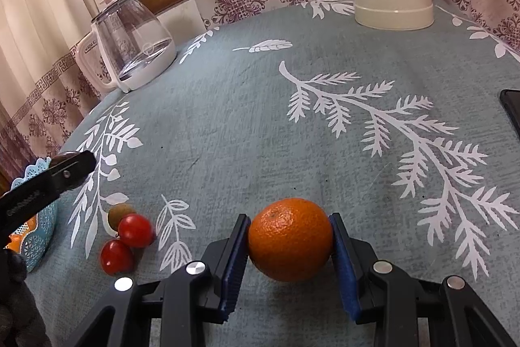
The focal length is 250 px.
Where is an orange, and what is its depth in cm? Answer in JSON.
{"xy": [290, 239], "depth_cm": 9.5}
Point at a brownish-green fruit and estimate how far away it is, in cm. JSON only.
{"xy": [119, 212], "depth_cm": 16.5}
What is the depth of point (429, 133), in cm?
15.7
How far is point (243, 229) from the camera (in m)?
0.104
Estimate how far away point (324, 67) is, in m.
0.249
